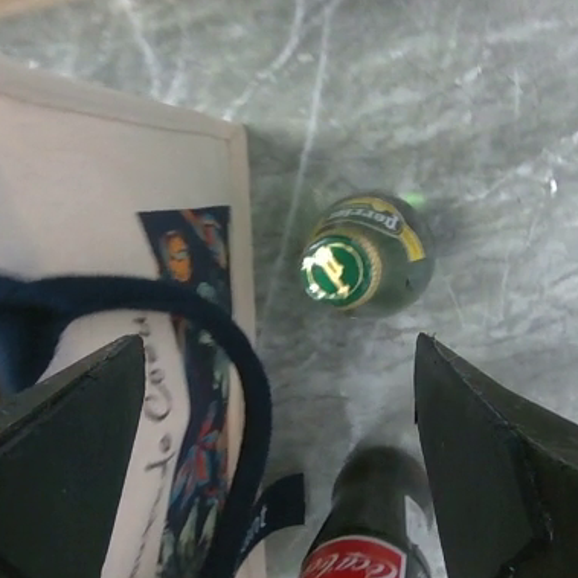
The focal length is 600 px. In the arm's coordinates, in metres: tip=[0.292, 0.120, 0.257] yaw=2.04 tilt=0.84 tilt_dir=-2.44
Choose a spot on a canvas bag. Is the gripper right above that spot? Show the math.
Canvas bag: at (57, 180)
Going straight down, the gripper lands at: (328, 318)
Offset right in the image ≈ -0.089 m
Offset up in the image ≈ 0.048 m
Image right, in the arm's axes = (cos(yaw), sin(yaw)) = (cos(2.04), sin(2.04)) = (-0.452, 0.892)
Image up, in the arm's axes = (-sin(yaw), cos(yaw)) = (-0.892, -0.452)
Move = offset right × image right + offset up × image up = -0.089 × (-0.452, 0.892) + 0.048 × (-0.892, -0.452) = (-0.003, -0.101) m
Goal = tip + move = (0.292, 0.120) + (-0.003, -0.101) = (0.289, 0.019) m
Distance to move = √((-0.003)² + (-0.101)²) = 0.101 m
Lined up (within 0.02 m)? 0.101 ≥ 0.02, so no
